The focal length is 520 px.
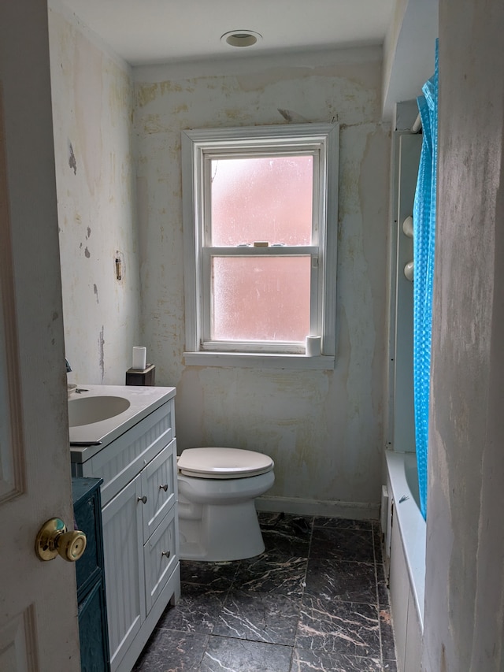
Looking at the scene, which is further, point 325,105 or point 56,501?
point 325,105

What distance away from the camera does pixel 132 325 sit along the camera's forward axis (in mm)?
2795

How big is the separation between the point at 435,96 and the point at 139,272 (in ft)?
6.01

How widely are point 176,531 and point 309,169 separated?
6.17ft

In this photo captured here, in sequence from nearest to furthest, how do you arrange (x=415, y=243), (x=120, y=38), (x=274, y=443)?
1. (x=415, y=243)
2. (x=120, y=38)
3. (x=274, y=443)

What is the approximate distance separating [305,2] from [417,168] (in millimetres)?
832

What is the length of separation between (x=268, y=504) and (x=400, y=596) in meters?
1.15

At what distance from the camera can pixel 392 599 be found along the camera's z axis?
2.05 meters

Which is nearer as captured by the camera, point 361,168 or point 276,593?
point 276,593

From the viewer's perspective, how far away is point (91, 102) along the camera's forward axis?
91.3 inches

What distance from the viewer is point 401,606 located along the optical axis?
1.80m

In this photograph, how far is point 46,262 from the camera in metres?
0.79

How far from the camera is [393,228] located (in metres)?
2.47

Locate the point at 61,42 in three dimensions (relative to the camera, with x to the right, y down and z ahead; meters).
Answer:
(-0.76, -1.17, 2.08)

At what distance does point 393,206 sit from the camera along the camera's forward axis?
8.16ft

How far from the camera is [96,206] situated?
7.83 feet

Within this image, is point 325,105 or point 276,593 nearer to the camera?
point 276,593

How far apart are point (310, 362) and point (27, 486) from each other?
2084 mm

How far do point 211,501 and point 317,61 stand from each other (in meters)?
2.17

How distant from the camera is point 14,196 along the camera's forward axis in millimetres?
714

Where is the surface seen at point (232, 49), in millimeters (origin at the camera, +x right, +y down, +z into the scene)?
(-93, -1386, 2521)

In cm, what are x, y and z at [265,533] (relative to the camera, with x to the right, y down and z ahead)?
(7, 101, 266)

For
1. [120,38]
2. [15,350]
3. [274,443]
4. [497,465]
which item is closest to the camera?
[497,465]
